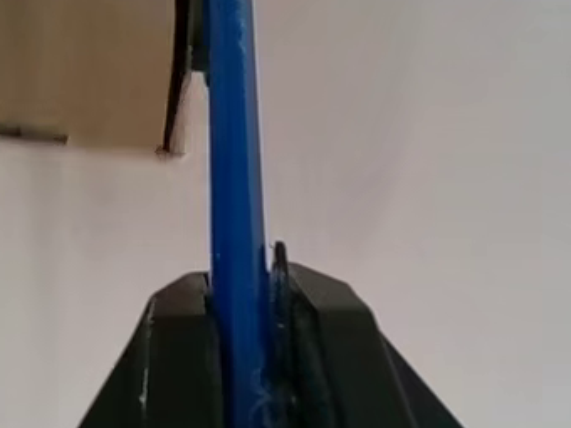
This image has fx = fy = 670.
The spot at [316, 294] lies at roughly 8.1 centimeters from the camera.
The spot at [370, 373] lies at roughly 6.9 centimeters from the camera.
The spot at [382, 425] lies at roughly 6.4 centimeters from the camera.
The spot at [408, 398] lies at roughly 6.9 centimeters from the camera.
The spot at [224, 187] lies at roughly 8.9 centimeters from the camera.
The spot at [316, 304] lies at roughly 7.8 centimeters from the camera.
